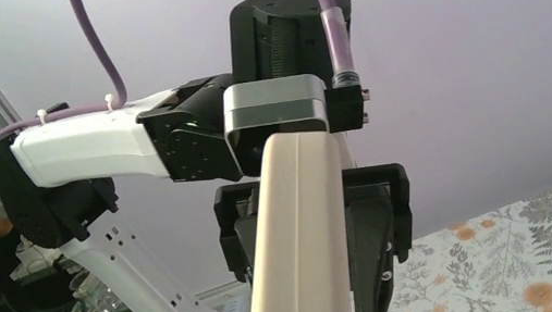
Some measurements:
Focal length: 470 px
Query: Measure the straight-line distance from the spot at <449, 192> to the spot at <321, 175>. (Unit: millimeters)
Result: 790 millimetres.
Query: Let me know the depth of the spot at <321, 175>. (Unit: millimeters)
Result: 72 millimetres.
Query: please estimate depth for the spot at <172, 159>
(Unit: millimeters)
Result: 347 millimetres.
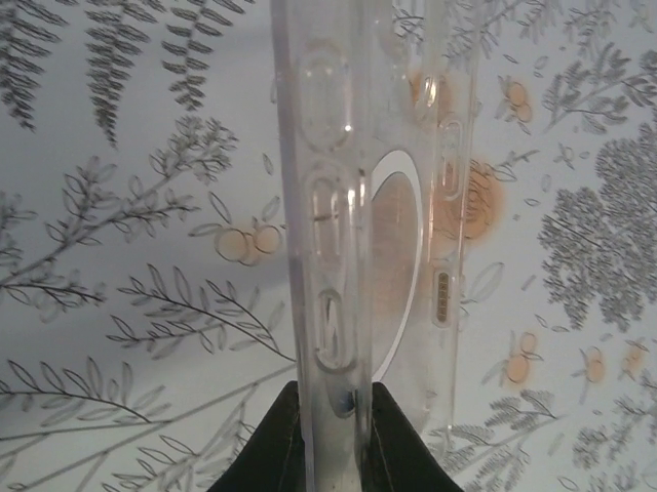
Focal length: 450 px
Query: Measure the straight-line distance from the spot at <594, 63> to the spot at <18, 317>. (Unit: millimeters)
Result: 237 millimetres.
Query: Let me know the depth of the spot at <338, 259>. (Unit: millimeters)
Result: 121 millimetres.
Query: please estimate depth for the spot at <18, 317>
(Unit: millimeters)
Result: 101 millimetres.
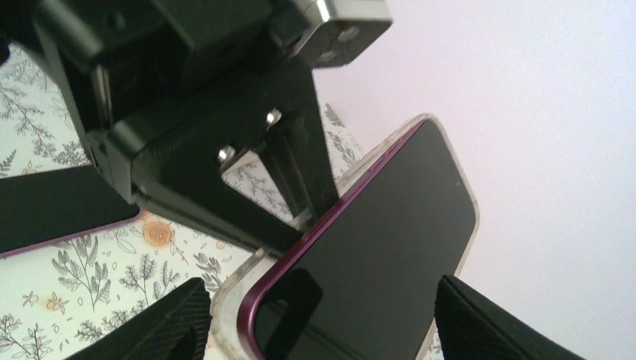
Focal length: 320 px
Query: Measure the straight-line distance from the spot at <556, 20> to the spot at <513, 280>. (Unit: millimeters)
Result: 353 millimetres.
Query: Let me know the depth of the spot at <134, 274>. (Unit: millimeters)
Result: 300 millimetres.
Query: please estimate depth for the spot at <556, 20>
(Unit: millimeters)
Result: 366 millimetres.
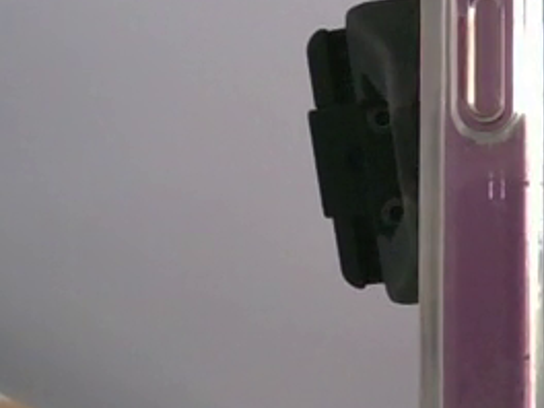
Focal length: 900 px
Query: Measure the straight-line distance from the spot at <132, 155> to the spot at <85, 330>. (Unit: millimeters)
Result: 163 millimetres.
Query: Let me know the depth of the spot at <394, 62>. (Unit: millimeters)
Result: 161 millimetres.
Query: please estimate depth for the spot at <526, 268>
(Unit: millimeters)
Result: 75 millimetres.
